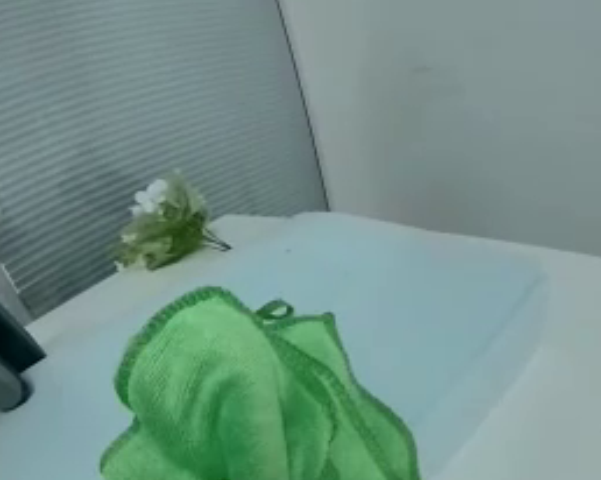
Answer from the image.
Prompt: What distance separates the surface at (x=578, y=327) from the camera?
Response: The picture puts the surface at (x=578, y=327) at a depth of 209 mm.

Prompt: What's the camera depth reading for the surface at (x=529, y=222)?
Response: The surface at (x=529, y=222) is at a depth of 1133 mm.

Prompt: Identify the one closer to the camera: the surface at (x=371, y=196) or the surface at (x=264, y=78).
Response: Weighing the surface at (x=371, y=196) against the surface at (x=264, y=78) for camera distance, the nearer is the surface at (x=264, y=78).

